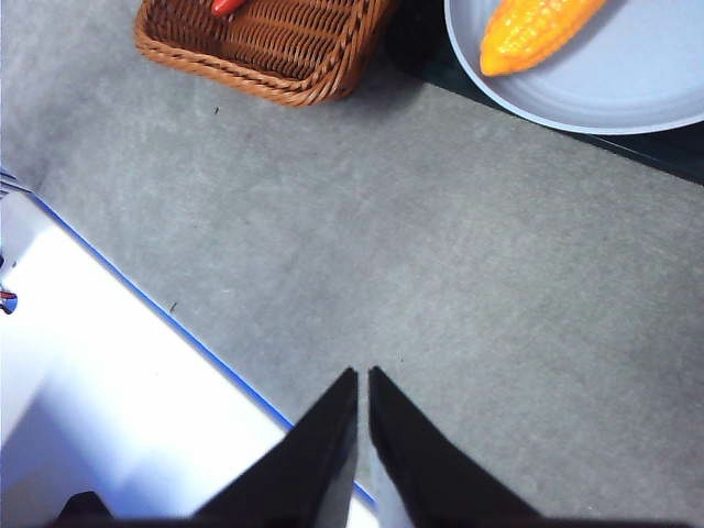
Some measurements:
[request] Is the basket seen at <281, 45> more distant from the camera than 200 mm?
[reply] yep
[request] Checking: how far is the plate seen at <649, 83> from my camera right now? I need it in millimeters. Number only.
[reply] 256
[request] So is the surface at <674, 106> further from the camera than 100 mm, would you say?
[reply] yep
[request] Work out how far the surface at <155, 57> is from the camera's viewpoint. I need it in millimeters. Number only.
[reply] 336
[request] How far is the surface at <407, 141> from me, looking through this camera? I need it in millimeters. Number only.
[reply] 317
